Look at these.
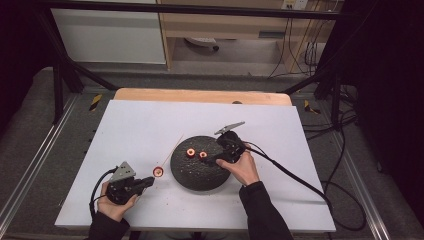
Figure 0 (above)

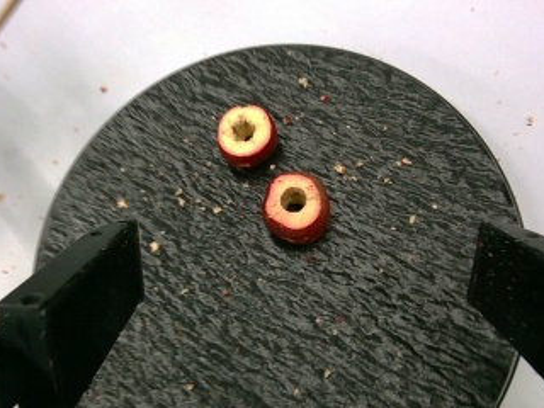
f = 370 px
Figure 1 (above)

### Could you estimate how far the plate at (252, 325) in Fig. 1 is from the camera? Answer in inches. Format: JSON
{"answer_in": 6.2}

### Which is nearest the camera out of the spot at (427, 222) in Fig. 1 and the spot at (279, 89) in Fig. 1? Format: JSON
{"answer": "spot at (427, 222) in Fig. 1"}

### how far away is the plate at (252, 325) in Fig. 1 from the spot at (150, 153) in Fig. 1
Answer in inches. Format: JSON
{"answer_in": 4.0}

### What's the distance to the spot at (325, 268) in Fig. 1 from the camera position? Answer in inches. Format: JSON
{"answer_in": 6.3}

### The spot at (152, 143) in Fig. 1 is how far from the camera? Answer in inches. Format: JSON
{"answer_in": 7.7}

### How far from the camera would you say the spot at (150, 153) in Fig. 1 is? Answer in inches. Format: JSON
{"answer_in": 7.6}

